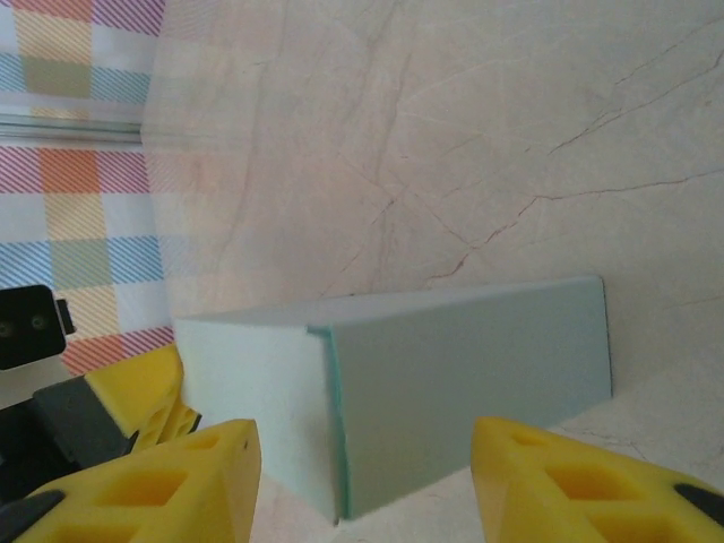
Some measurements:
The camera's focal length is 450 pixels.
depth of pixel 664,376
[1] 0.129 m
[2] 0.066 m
[1] 0.129 m
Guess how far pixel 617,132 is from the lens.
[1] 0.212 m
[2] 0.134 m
[2] 0.134 m
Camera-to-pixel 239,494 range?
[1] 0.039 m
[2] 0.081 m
[2] 0.081 m
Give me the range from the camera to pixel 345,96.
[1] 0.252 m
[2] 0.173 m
[1] 0.252 m
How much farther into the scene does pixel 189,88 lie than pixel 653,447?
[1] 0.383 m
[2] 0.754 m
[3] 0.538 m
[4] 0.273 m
[1] 0.383 m
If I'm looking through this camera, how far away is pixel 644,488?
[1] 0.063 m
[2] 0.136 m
[1] 0.063 m
